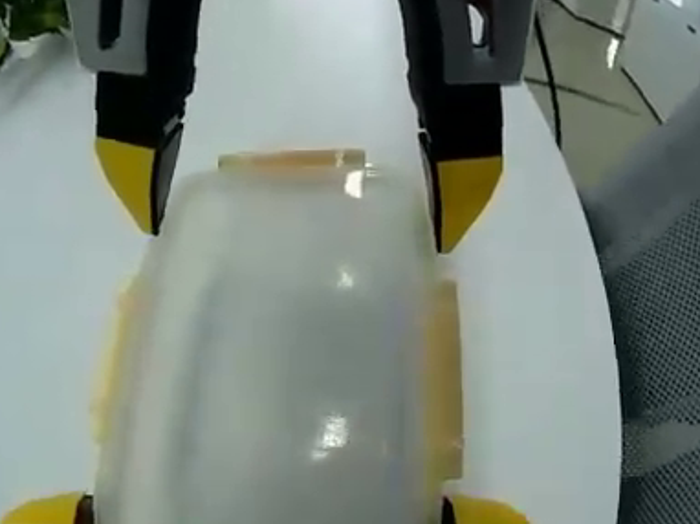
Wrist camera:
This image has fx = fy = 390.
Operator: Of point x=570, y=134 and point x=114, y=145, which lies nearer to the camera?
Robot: Point x=114, y=145 is closest.
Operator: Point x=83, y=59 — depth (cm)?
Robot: Around 8 centimetres.
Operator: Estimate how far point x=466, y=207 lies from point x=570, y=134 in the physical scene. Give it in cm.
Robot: That's roughly 181 centimetres.
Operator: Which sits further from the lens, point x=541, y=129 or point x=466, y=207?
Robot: It's point x=541, y=129.
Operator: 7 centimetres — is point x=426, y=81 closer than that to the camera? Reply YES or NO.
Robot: NO
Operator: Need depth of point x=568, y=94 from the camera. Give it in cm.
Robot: 169 centimetres from the camera.
